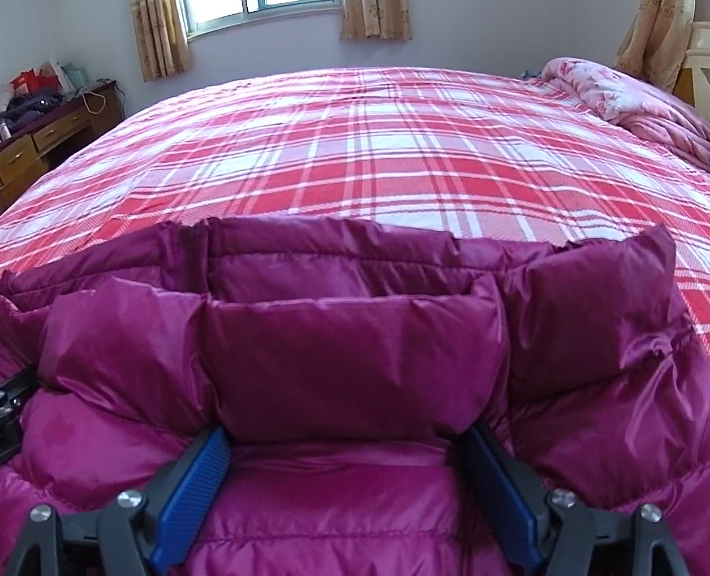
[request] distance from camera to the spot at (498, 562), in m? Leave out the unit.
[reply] 0.065
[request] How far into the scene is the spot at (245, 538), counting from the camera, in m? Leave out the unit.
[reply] 0.074
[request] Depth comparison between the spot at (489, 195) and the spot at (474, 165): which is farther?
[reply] spot at (474, 165)
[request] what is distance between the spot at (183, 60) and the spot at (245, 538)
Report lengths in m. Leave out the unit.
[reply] 2.327
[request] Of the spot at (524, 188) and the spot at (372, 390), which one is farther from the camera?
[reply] spot at (524, 188)
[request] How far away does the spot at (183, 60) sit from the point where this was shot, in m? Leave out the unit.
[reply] 1.583
